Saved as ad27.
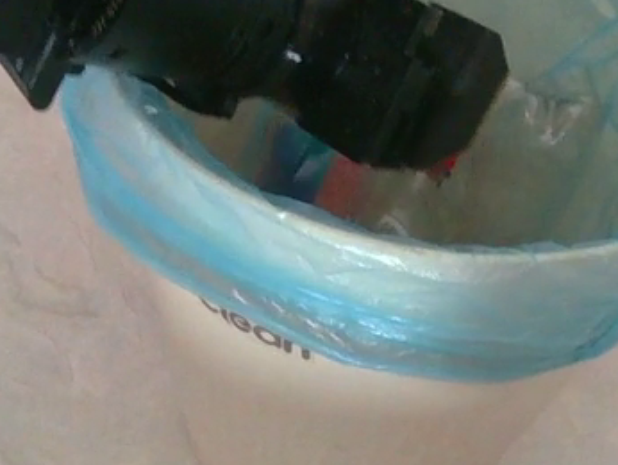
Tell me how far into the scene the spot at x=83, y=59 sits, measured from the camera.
Around 17.3 cm
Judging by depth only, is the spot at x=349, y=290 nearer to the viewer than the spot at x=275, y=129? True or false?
True
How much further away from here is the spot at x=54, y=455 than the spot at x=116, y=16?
Around 28.2 cm
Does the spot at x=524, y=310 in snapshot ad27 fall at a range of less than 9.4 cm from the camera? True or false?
False
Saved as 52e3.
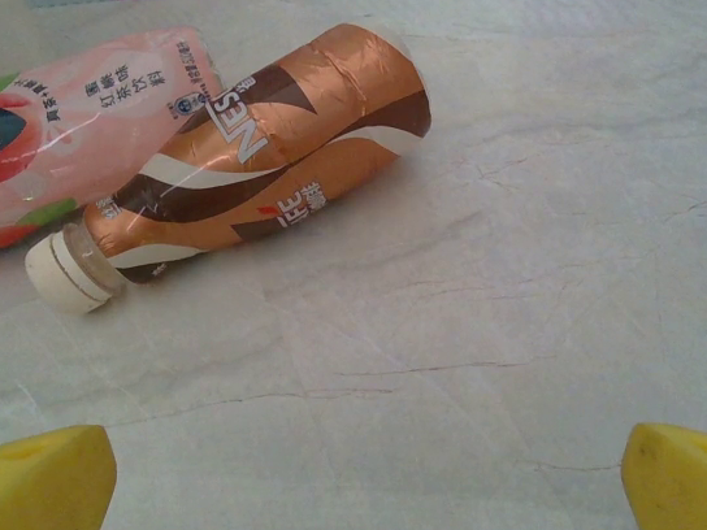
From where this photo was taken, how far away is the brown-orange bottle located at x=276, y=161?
Around 18.6 cm
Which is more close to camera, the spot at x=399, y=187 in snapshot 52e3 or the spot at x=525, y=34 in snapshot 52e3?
The spot at x=399, y=187 in snapshot 52e3
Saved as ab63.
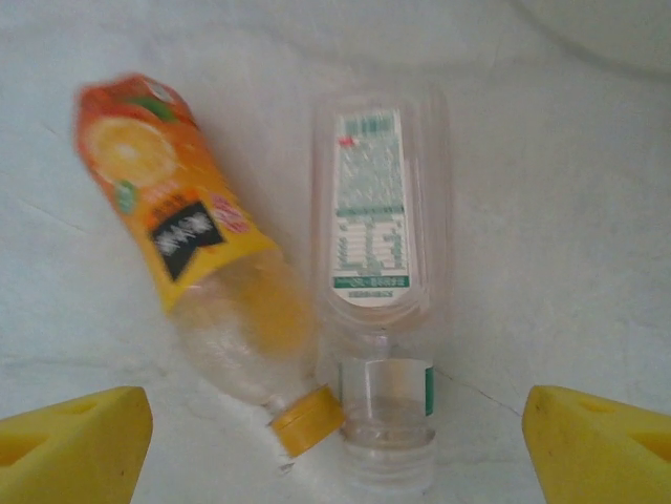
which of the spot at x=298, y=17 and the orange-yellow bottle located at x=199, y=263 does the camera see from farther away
The spot at x=298, y=17
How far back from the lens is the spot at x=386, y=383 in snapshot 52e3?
Around 17.1 cm
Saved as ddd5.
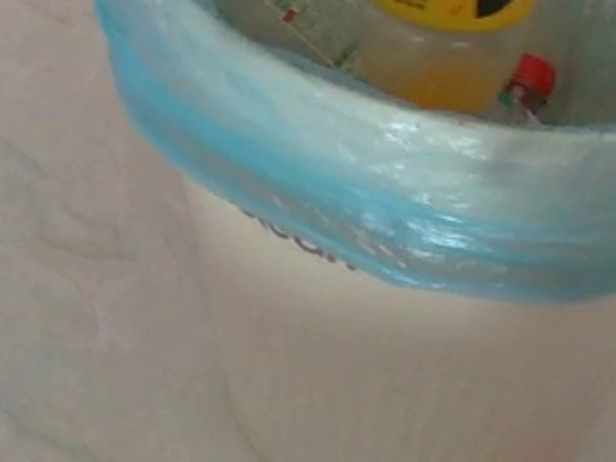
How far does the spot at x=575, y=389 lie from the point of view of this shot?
Around 32.0 cm
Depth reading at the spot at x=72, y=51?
Around 68.4 cm
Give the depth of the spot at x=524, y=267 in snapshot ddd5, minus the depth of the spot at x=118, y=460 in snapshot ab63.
14.4 cm
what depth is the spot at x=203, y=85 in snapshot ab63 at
Around 26.0 cm
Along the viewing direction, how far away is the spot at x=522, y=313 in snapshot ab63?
Around 19.2 cm
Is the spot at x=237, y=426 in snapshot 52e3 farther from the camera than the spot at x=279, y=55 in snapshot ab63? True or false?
False
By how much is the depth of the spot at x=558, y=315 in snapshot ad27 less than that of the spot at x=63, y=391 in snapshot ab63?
4.9 cm
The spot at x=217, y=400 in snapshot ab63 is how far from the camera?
Around 22.8 cm
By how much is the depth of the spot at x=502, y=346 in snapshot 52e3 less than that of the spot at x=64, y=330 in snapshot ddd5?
33.9 cm
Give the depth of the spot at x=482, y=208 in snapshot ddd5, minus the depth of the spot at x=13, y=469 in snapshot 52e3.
13.8 cm
